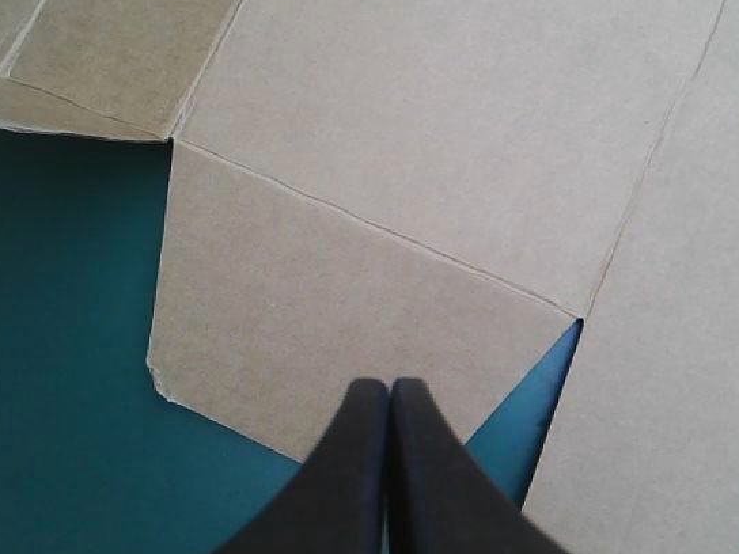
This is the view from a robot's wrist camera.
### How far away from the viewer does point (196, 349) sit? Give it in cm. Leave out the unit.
27.5

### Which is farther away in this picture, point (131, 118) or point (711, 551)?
point (131, 118)

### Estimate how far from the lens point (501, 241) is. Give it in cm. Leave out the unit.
27.0

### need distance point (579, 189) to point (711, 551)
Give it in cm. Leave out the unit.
14.3

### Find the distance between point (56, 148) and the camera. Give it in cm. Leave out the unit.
29.4

